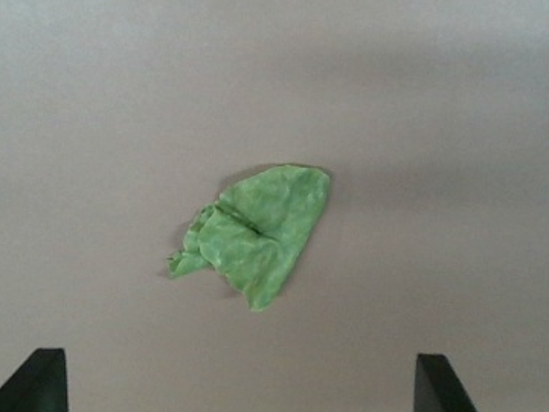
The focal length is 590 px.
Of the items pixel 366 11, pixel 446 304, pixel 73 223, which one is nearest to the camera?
pixel 366 11

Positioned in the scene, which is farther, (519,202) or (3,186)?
(519,202)

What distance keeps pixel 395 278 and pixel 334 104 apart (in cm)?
15.4

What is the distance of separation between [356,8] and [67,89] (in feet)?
0.72

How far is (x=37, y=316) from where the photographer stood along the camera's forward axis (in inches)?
18.95

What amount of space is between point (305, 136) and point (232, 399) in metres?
0.23

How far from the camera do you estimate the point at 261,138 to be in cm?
45.1

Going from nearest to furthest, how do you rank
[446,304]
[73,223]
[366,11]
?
[366,11]
[73,223]
[446,304]

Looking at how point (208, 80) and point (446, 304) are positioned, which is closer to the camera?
point (208, 80)

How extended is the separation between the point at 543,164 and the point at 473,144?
0.06 metres

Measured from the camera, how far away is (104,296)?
1.575 ft

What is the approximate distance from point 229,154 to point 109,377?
0.21 m

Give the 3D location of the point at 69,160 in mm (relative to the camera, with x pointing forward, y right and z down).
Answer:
(446, -155, -35)

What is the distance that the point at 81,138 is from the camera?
17.39 inches

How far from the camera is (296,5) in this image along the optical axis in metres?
0.42

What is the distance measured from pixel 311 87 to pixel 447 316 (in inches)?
8.93

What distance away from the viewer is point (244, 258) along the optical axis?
1.516 feet

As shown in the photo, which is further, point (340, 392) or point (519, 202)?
point (340, 392)

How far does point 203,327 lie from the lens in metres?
0.49

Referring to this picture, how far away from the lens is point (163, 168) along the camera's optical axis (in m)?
0.45

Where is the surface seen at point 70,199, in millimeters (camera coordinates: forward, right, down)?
(455, -156, -6)

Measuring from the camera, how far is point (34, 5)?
1.348 ft

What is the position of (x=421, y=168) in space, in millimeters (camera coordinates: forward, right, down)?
(467, 117, -30)
